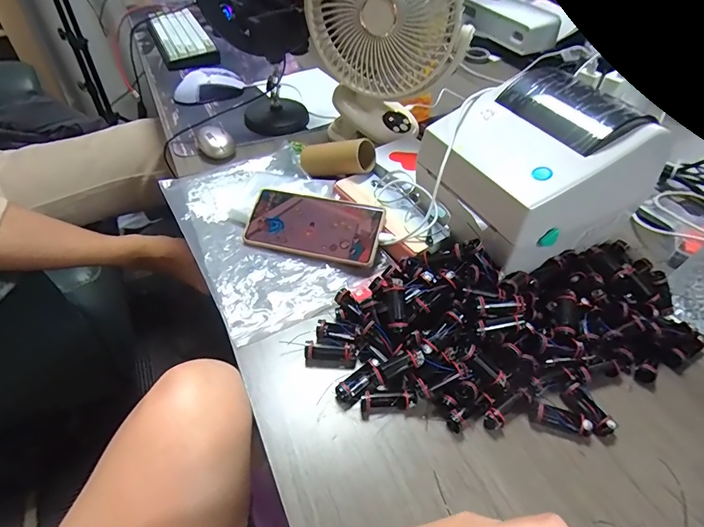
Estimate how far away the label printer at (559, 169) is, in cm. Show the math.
Edge pixels: (450, 230), (654, 117)
True span across the view ≈ 25.7 cm
Apparent span = sqrt((654 - 450)^2 + (230 - 117)^2) = 233 px
Focal length ≈ 420 px
Distance from the camera = focal length * true span / apparent span = 420 * 25.7 / 233 = 46.3 cm
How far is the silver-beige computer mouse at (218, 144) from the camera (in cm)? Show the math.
Edge pixels: (197, 142), (234, 142)
True span across the view ≈ 5.7 cm
Apparent span = 234 - 197 = 37 px
Distance from the camera = focal length * true span / apparent span = 420 * 5.7 / 37 = 64.7 cm
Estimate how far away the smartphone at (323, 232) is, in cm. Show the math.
Edge pixels: (250, 214), (378, 240)
True span across the view ≈ 15.5 cm
Apparent span = sqrt((378 - 250)^2 + (240 - 214)^2) = 131 px
Distance from the camera = focal length * true span / apparent span = 420 * 15.5 / 131 = 49.7 cm
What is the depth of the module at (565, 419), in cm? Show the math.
Edge pixels: (530, 410), (593, 429)
True span across the view ≈ 5.7 cm
Apparent span = sqrt((593 - 530)^2 + (429 - 410)^2) = 66 px
Distance from the camera = focal length * true span / apparent span = 420 * 5.7 / 66 = 36.3 cm
